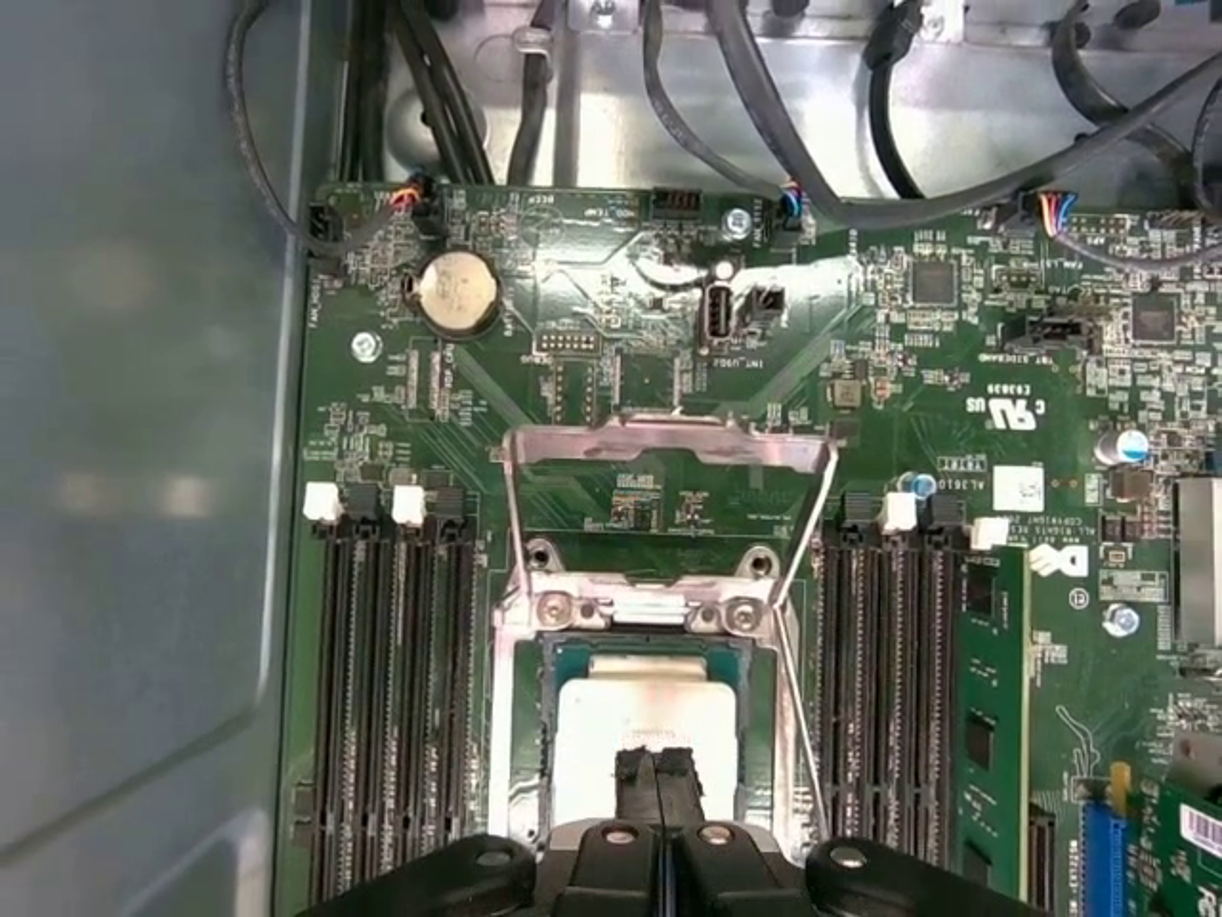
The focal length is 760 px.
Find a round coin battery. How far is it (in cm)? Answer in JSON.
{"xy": [461, 291], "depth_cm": 19.0}
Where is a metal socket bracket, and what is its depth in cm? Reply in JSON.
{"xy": [650, 608], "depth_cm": 18.6}
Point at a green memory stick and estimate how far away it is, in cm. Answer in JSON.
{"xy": [984, 709], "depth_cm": 17.3}
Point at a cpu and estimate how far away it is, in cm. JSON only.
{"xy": [640, 713], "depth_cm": 18.1}
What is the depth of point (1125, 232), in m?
0.198
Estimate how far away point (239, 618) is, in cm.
17.1
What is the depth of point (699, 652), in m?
0.186
